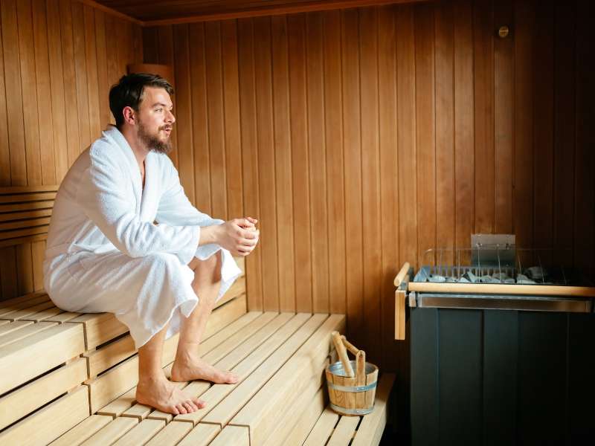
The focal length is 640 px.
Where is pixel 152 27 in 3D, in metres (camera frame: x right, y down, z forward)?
(-0.84, -1.13, 3.72)

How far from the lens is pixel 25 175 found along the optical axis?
2.90m

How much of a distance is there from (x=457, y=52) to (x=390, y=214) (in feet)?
2.95

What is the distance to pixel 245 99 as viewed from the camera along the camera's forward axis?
3611mm

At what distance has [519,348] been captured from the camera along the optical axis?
2.86 m

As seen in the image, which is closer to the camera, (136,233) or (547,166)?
(136,233)

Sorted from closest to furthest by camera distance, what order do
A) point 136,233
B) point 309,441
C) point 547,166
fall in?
point 136,233
point 309,441
point 547,166

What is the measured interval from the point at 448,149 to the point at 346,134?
541 millimetres

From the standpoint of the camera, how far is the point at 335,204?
3541mm

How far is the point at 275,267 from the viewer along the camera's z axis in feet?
12.1

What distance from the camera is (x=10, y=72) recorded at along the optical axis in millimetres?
2801

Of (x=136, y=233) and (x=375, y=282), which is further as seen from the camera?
(x=375, y=282)

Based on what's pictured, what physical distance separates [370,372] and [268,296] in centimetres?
87

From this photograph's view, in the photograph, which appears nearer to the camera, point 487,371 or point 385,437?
point 487,371

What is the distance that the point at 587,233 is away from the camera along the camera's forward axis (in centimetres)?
319

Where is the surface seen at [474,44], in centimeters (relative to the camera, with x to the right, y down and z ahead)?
(90, -90, 327)

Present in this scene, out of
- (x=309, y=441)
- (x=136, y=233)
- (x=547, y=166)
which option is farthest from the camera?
(x=547, y=166)

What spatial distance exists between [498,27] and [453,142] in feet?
1.99

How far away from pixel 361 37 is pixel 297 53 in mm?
355

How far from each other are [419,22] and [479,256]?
1.24 meters

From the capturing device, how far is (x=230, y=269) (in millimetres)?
2611

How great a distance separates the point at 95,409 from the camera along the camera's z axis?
7.34 feet

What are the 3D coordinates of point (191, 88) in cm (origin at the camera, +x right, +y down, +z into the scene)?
(-61, -77, 368)
